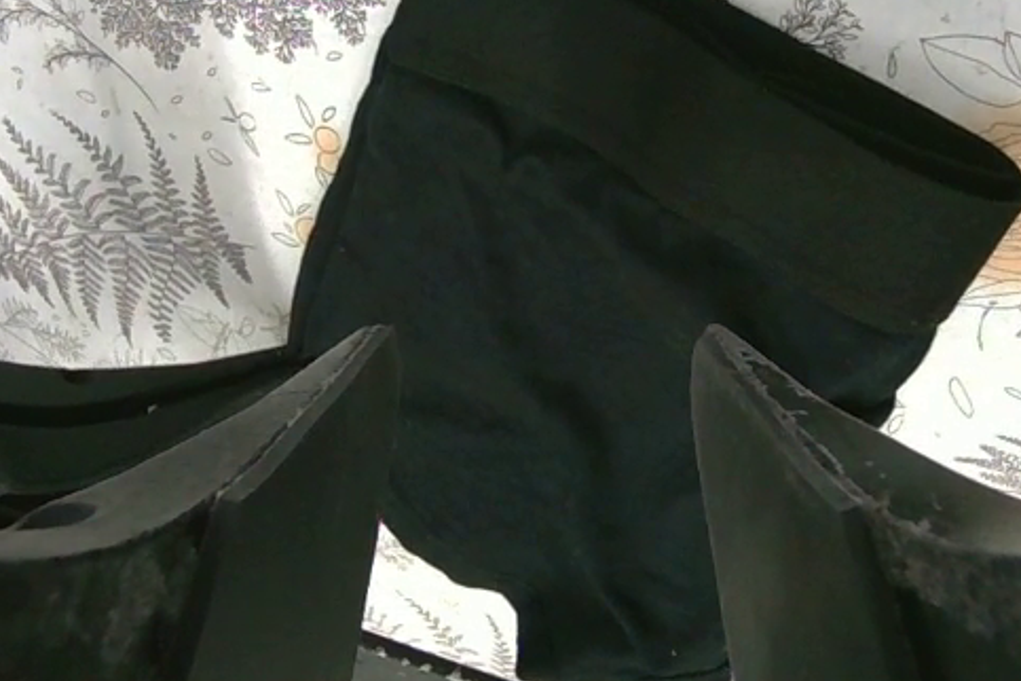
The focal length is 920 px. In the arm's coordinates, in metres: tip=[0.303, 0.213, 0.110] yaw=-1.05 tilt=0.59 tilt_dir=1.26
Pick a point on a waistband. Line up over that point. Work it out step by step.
Waistband: pixel (552, 22)
Going straight down, the gripper lands at: (701, 147)
Gap right in the picture ≈ -0.041 m
Gap up in the picture ≈ 0.027 m
Picture right, in the arm's axes = (cos(yaw), sin(yaw)) = (cos(-1.05), sin(-1.05)) = (0.498, -0.867)
Picture up, in the arm's axes = (-sin(yaw), cos(yaw)) = (0.867, 0.498)
Move = gap right * picture right + gap up * picture up = -0.041 * (0.498, -0.867) + 0.027 * (0.867, 0.498) = (0.003, 0.049) m
Target = tip + move = (0.303, 0.213) + (0.003, 0.049) = (0.306, 0.262) m
Length of the move = sqrt(0.003^2 + 0.049^2) = 0.049 m
Lined up before the move (within 0.02 m)? 0.049 >= 0.02, so no
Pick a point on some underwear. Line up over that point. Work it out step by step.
Underwear: pixel (626, 176)
Going straight down, the gripper lands at: (701, 147)
Gap right in the picture ≈ -0.021 m
Gap up in the picture ≈ -0.012 m
Picture right, in the arm's axes = (cos(yaw), sin(yaw)) = (cos(-1.05), sin(-1.05)) = (0.498, -0.867)
Picture up, in the arm's axes = (-sin(yaw), cos(yaw)) = (0.867, 0.498)
Move = gap right * picture right + gap up * picture up = -0.021 * (0.498, -0.867) + (-0.012) * (0.867, 0.498) = (-0.021, 0.012) m
Target = tip + move = (0.303, 0.213) + (-0.021, 0.012) = (0.282, 0.225) m
Length of the move = sqrt((-0.021)^2 + 0.012^2) = 0.024 m
Lined up before the move (within 0.02 m)? 0.024 >= 0.02, so no
